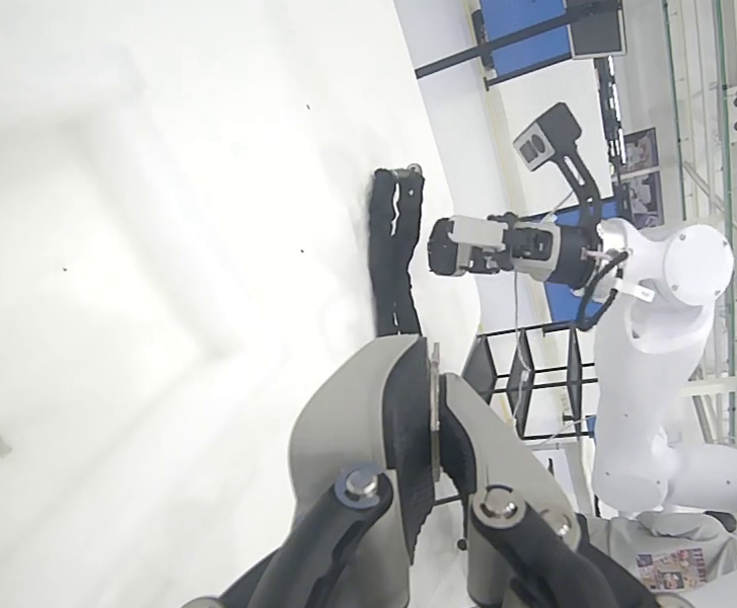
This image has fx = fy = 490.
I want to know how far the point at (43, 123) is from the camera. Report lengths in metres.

0.239m

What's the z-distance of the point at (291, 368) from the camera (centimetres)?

35.7cm

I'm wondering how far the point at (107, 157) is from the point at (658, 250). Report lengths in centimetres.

42.7cm

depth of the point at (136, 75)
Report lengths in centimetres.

29.3cm

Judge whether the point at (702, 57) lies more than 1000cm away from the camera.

no

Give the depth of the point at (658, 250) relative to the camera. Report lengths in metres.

0.425m

